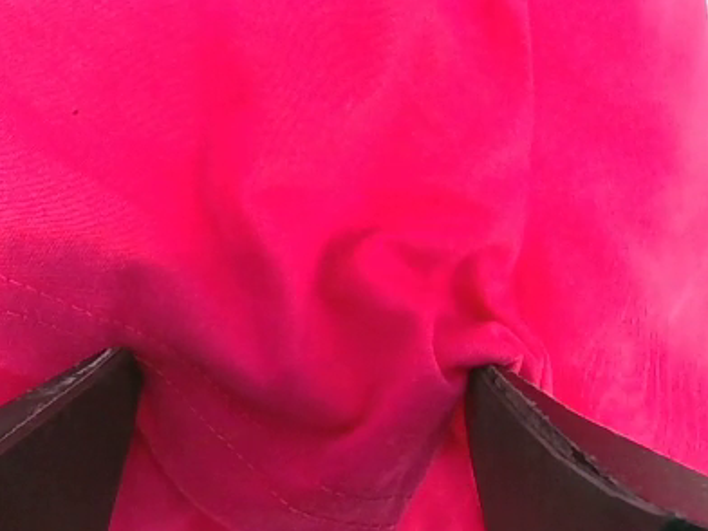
Depth check: which is nearer the camera, the spot at (703,528) or the spot at (652,392)?
[A] the spot at (652,392) [B] the spot at (703,528)
B
Of the spot at (589,434) and the spot at (560,264), which has the smaller depth?
[A] the spot at (589,434) [B] the spot at (560,264)
A
How far off is the spot at (280,257) from whoever took this picture?
[A] 0.279 meters [B] 0.069 meters [C] 0.138 meters
C
